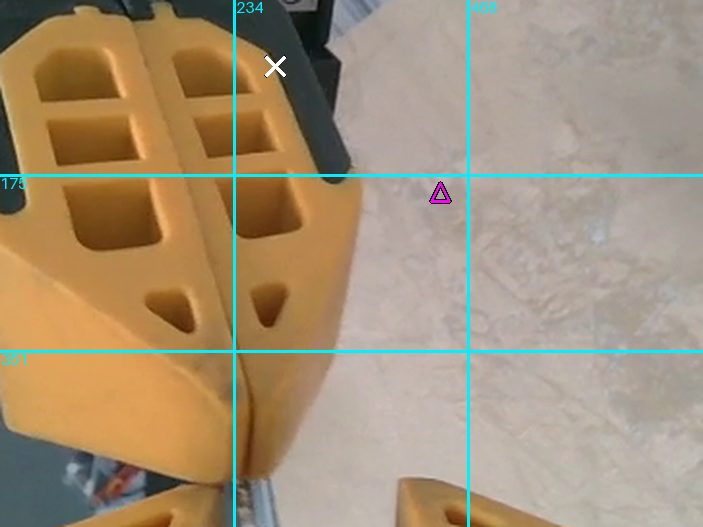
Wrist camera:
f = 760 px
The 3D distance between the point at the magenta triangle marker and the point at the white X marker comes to 357 millimeters.
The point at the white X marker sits 112 millimeters from the camera.
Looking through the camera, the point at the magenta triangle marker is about 463 millimeters away.
